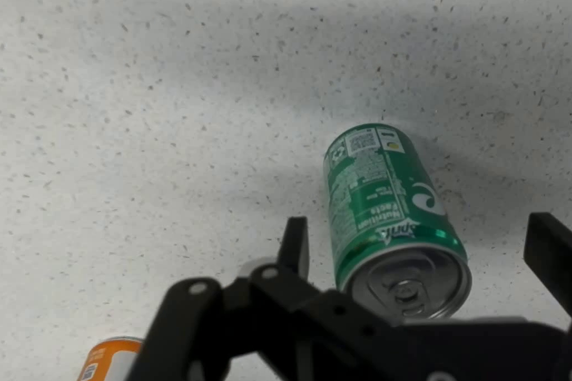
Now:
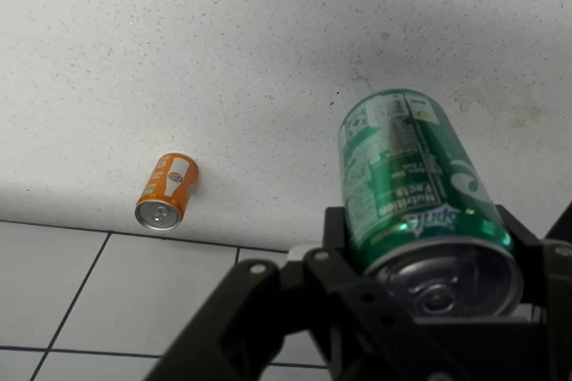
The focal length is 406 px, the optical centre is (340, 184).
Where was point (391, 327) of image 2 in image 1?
on the gripper
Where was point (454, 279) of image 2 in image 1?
moved
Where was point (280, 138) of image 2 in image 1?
hidden
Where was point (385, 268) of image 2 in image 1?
moved
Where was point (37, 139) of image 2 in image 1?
out of view
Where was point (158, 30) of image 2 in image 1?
[40, 151]
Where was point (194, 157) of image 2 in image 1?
hidden
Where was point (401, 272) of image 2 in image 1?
moved
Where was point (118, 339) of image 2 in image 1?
out of view
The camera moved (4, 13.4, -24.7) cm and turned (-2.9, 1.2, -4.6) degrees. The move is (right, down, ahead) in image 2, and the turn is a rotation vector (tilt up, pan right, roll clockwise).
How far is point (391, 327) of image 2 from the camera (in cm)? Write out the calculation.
Match in image 1: it moves with the camera, so can't triangulate
Depth by eye ≈ 8.2 cm
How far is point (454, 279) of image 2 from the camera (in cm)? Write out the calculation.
Match in image 1: it moved, so can't triangulate
Depth by eye ≈ 13.2 cm
